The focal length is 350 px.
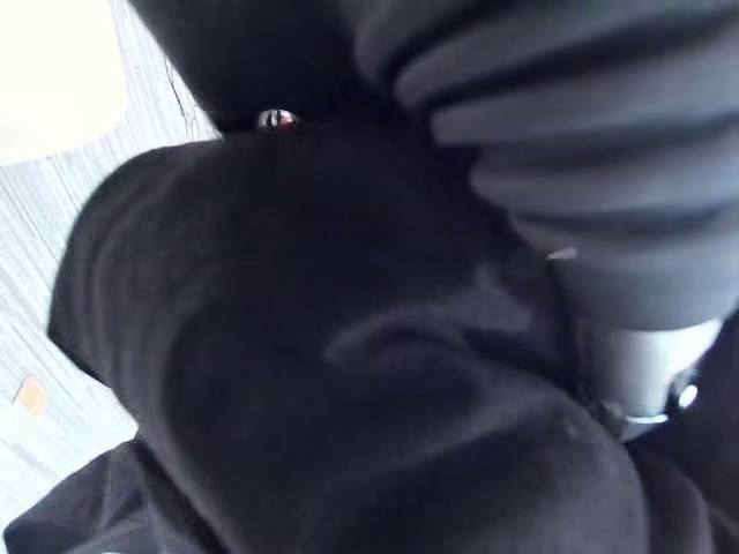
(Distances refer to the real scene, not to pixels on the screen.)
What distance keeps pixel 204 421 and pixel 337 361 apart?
29 mm

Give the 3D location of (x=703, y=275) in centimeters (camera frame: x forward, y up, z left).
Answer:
(6.3, 0.2, -5.9)

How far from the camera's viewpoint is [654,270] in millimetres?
63

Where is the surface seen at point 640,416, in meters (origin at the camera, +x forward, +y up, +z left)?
(0.082, -0.030, -0.061)

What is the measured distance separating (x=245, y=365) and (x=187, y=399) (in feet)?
0.05

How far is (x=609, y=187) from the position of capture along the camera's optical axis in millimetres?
57

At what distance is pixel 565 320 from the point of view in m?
0.08

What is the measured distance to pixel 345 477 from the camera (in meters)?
0.06

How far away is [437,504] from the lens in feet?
0.18

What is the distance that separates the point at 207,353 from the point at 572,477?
0.08 metres

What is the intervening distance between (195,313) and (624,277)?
0.09 m

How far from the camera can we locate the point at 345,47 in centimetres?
6.6

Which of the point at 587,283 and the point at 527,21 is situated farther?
the point at 587,283

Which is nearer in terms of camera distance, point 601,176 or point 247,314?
point 601,176

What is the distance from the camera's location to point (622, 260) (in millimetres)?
63

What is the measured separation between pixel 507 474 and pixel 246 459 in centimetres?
4.6

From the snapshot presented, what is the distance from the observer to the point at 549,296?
0.07m

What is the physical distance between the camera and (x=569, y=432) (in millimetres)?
65

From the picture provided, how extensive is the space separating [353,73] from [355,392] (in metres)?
0.07

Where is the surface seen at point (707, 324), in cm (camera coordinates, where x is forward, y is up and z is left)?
(6.8, -0.7, -6.5)

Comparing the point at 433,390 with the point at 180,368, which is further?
the point at 180,368
